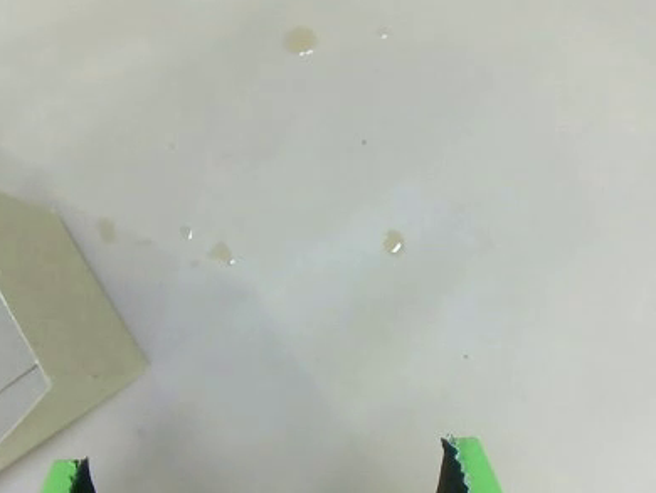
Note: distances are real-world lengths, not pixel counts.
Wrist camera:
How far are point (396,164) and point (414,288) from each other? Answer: roughly 5.2 cm
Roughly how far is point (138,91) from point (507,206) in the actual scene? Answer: roughly 16.7 cm
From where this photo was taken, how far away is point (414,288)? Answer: roughly 24.3 cm
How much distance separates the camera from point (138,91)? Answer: roughly 25.9 cm
